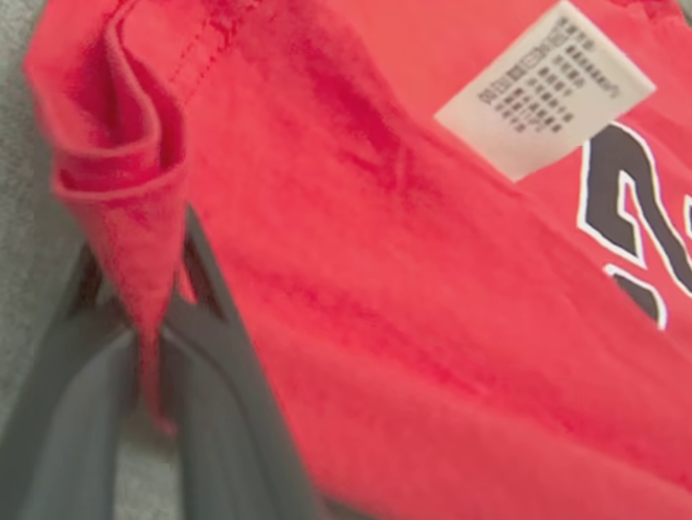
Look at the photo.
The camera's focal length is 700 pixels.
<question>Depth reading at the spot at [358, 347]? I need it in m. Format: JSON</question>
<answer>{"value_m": 0.129}</answer>
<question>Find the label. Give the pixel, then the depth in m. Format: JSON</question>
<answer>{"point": [544, 91], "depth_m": 0.150}</answer>
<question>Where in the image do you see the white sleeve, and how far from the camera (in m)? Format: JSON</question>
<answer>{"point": null, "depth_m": null}</answer>
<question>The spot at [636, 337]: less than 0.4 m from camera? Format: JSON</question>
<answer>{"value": true}</answer>
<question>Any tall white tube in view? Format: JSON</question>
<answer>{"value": false}</answer>
